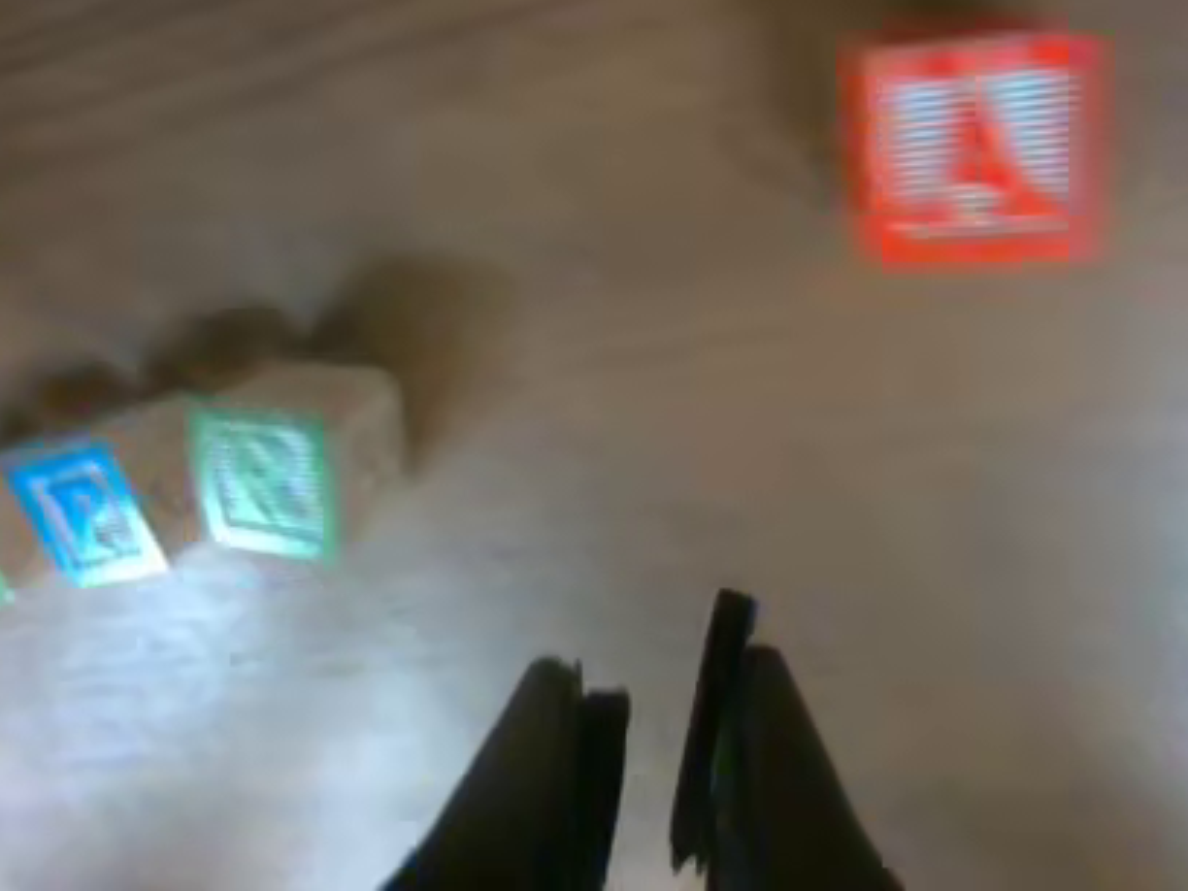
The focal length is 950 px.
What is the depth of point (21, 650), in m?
0.270
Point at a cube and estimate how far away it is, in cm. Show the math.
Location: (973, 144)
Edges: (972, 27), (979, 263)
Size in the image = √((979 - 972)² + (263 - 27)²) = 236 px
Physical size ≈ 3.3 cm
Depth = focal length · physical size / size in the image = 950 · 3.3 / 236 = 13.3 cm
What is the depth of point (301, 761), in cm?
25.6
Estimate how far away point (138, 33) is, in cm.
19.0
